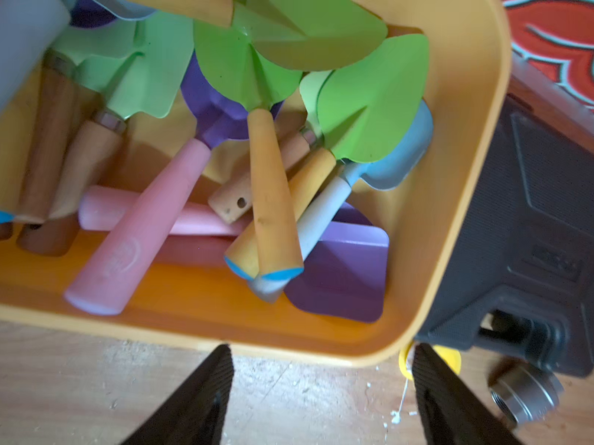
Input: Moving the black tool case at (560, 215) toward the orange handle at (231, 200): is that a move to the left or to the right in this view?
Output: left
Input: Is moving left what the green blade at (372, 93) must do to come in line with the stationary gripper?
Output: yep
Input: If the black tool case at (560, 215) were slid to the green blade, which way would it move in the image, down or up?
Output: up
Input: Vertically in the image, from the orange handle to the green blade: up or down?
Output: up
